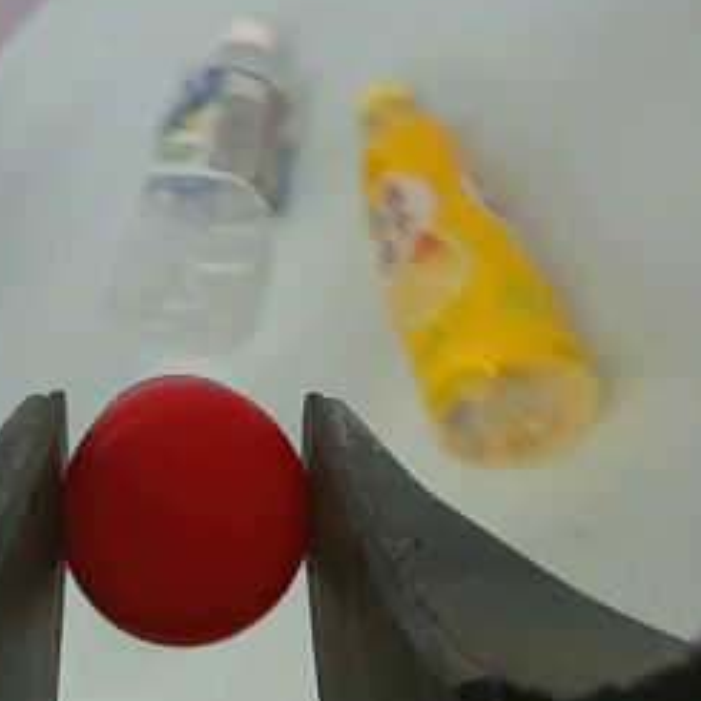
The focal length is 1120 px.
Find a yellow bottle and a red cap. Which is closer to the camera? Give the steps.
Yellow bottle: at (473, 273), depth ≈ 46.5 cm
Red cap: at (184, 513), depth ≈ 13.0 cm
Compare the depths: 13.0 < 46.5
Closer: red cap
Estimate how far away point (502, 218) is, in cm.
49.9
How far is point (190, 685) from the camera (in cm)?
51.3
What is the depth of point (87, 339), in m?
0.659
